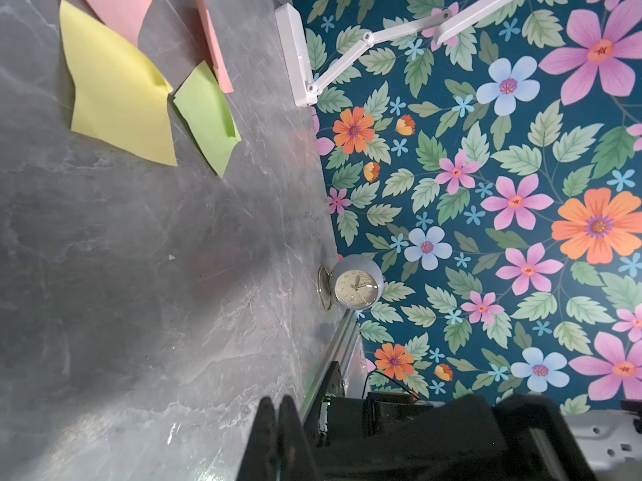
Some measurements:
Tell me the sideways offset of the green page at (200, 99) relative to the end effector. Answer in centimeters.

left 7.4cm

Tell me the sideways offset of the small round clock at (354, 282) relative to the end effector. Answer in centimeters.

right 11.9cm

Would moving the gripper 54cm in its pointing direction leave it still before the small round clock at (354, 282)? Return a boolean.

false

How far to go forward till I'm level with the green page at (200, 99), in centimeters?

23.4cm

